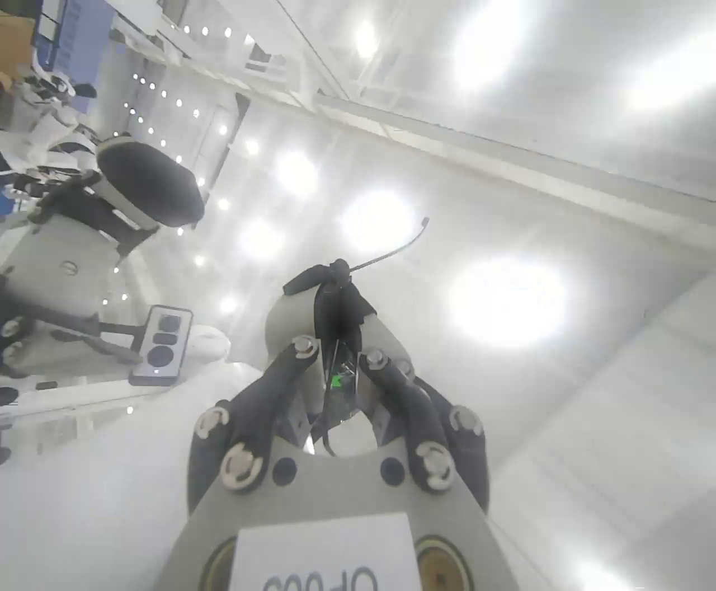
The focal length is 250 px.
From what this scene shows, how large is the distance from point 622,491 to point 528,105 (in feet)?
8.69

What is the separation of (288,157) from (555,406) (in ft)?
13.64

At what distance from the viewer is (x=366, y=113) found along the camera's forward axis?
2517 mm

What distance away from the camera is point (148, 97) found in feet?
18.21

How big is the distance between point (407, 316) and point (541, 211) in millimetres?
1331

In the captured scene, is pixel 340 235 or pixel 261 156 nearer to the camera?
pixel 340 235

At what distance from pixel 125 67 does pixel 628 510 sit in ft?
30.66

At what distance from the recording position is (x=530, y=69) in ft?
6.68

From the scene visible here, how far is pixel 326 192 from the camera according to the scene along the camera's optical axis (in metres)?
3.12

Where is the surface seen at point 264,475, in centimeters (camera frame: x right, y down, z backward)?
(-1.9, 4.3, -5.9)

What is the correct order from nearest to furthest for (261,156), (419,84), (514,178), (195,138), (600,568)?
(600,568) → (514,178) → (419,84) → (261,156) → (195,138)

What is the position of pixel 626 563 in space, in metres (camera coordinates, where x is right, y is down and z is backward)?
(1.476, 1.412, -1.305)

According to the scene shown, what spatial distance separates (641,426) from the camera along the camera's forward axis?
53.99 inches

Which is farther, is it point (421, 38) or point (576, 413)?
point (421, 38)

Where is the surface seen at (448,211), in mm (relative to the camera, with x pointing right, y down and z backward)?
(963, -756, -2296)

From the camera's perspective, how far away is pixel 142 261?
5487 mm

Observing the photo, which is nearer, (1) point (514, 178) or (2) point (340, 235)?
(1) point (514, 178)

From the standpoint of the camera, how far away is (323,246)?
3.04 meters

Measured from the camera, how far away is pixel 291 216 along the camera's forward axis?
3.46 meters

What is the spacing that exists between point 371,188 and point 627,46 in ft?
6.58

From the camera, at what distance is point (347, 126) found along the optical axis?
309.5 centimetres

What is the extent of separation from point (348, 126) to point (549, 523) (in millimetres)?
3950

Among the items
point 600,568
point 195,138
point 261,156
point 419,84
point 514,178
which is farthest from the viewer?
point 195,138
